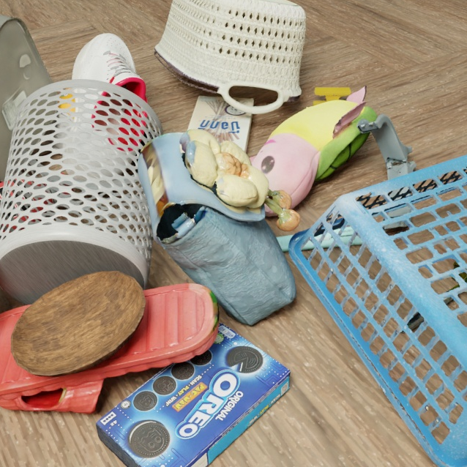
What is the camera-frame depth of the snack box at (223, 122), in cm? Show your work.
Opposite edges: (193, 109), (249, 131)
Physical span parallel to the image plane ≈ 8.1 cm
Apparent span = √((249 − 193)² + (131 − 109)²) = 60 px
Focal length ≈ 670 px
Distance from the camera = focal length × physical span / apparent span = 670 × 8.1 / 60 = 90.5 cm
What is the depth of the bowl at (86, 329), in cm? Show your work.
Opposite edges: (13, 357), (143, 292)
Physical span parallel to the image plane ≈ 11.8 cm
Apparent span = √((143 − 13)² + (357 − 292)²) = 145 px
Distance from the camera = focal length × physical span / apparent span = 670 × 11.8 / 145 = 54.5 cm
